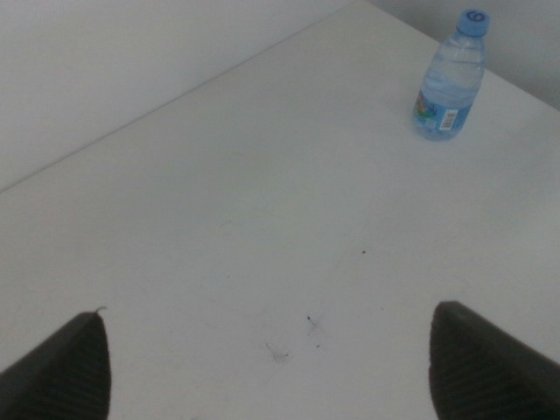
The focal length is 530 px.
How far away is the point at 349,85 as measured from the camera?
75.4cm

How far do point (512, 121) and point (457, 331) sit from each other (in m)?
0.674

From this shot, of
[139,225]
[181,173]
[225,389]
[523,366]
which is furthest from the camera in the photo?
[181,173]

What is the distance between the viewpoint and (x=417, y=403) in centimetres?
48.4

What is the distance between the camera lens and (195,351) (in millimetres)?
509

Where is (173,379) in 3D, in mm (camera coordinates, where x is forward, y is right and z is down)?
(492, -100, 159)

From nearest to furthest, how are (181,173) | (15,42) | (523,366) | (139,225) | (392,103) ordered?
(523,366) → (15,42) → (139,225) → (181,173) → (392,103)

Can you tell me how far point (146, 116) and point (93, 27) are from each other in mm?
161

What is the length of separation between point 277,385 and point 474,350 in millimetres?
416

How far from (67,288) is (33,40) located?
0.862 feet

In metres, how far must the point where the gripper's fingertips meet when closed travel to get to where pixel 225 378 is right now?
0.398

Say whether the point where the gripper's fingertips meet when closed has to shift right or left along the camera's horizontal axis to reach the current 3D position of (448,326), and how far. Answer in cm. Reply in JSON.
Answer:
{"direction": "right", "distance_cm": 3.6}

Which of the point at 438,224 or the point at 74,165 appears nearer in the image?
the point at 438,224

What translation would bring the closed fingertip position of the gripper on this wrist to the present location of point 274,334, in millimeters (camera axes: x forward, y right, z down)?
(402, -3, 91)

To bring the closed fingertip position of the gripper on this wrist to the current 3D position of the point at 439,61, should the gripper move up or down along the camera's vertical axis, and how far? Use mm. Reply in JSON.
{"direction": "up", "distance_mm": 198}

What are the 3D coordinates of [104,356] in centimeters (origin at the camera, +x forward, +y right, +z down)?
(11.4, -3.8, 3.2)

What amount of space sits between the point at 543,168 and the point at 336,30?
0.368 m

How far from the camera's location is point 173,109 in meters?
0.732

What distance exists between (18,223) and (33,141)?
0.326ft

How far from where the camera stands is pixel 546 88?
840 mm

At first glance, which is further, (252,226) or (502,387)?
(252,226)

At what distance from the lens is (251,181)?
0.650m

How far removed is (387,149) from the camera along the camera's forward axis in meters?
0.678

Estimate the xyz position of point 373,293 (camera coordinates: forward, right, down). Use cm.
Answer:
(55.2, 9.7, 8.6)

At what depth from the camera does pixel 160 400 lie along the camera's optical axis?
0.480 m

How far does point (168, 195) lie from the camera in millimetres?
637
